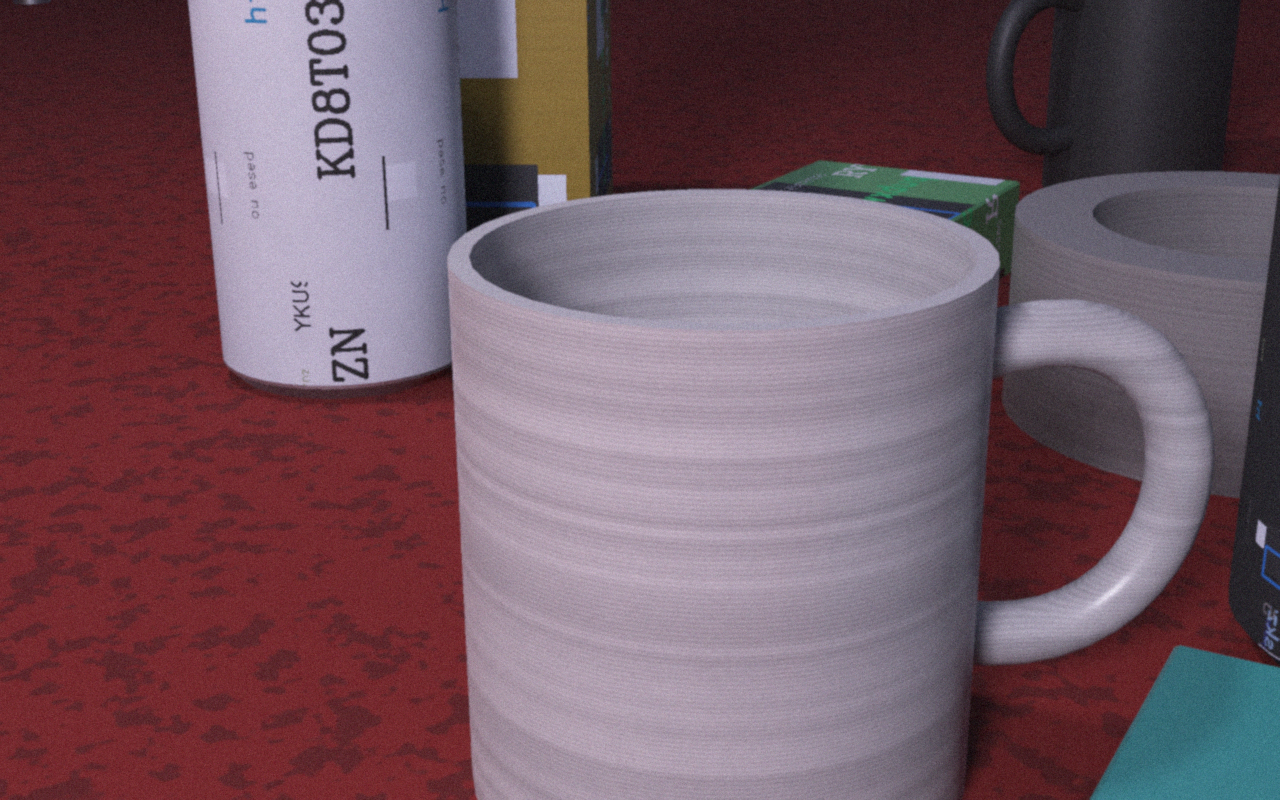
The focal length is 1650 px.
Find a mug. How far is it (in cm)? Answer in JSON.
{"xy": [763, 493], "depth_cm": 20.4}
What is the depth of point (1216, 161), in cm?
61.8
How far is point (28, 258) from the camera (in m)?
0.555
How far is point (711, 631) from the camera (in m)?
0.210
